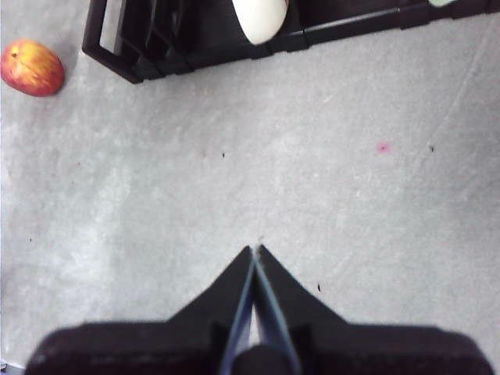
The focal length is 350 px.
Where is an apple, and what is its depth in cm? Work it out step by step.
Pixel: (32, 68)
Edge pixels: (21, 92), (44, 45)
Size in pixels = sqrt((44 - 21)^2 + (92 - 45)^2) = 52 px
Physical size: about 7.0 cm
Depth = focal length * physical size / size in pixels = 350 * 7.0 / 52 = 47.1 cm
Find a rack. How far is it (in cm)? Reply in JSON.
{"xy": [194, 38], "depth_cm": 41.9}
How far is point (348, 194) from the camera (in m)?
0.318
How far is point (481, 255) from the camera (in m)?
0.266
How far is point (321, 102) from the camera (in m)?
0.347
